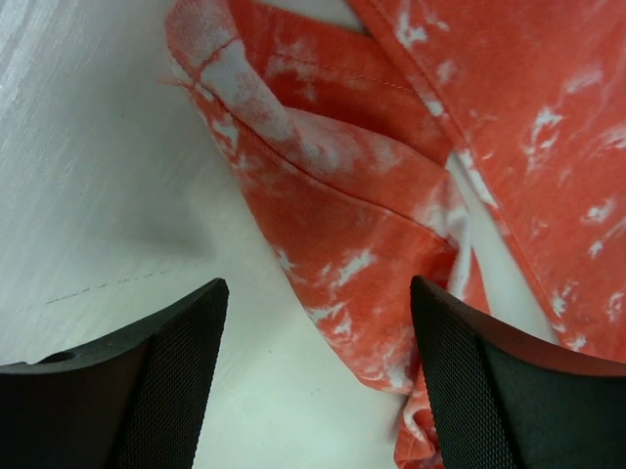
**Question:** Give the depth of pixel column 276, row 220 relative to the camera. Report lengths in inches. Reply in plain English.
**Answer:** The depth of pixel column 276, row 220 is 5.0 in.

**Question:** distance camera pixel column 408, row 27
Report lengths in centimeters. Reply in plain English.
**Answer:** The camera is separated from pixel column 408, row 27 by 13.0 cm.

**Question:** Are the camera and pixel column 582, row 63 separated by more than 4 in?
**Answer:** yes

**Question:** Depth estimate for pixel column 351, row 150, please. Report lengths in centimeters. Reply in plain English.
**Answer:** From the lens, pixel column 351, row 150 is about 12.4 cm away.

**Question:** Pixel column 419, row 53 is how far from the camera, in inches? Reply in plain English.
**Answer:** The distance between the lens and pixel column 419, row 53 is 5.4 in.

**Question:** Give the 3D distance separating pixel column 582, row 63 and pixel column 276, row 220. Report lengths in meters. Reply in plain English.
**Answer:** As the crow flies, pixel column 582, row 63 to pixel column 276, row 220 is 0.169 m.

